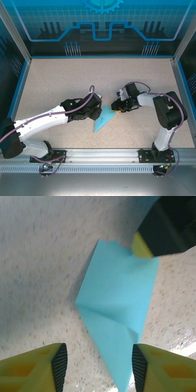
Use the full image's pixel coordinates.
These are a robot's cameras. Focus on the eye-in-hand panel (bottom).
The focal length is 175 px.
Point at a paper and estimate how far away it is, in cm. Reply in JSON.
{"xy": [120, 302], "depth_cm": 24.4}
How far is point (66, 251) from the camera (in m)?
0.252
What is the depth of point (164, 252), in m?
0.188
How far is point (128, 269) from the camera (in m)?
0.251
